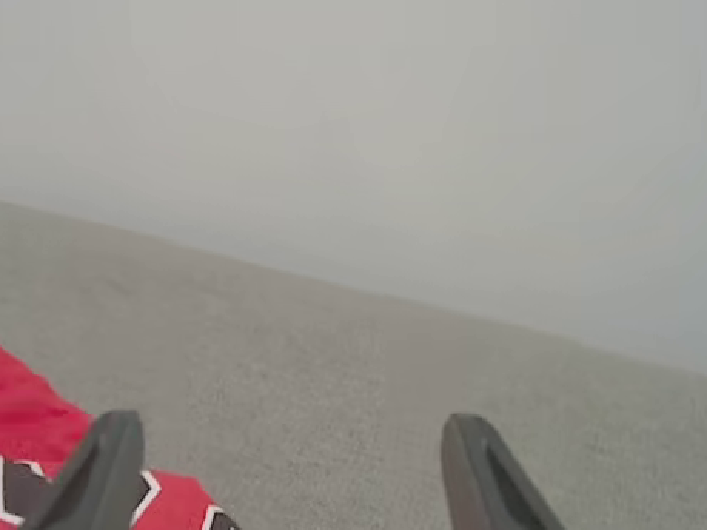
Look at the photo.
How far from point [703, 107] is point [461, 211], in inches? 7
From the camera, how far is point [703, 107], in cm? 52
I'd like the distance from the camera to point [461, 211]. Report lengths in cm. 61
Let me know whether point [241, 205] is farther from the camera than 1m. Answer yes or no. no
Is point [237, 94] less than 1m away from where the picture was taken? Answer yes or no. yes
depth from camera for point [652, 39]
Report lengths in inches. 20
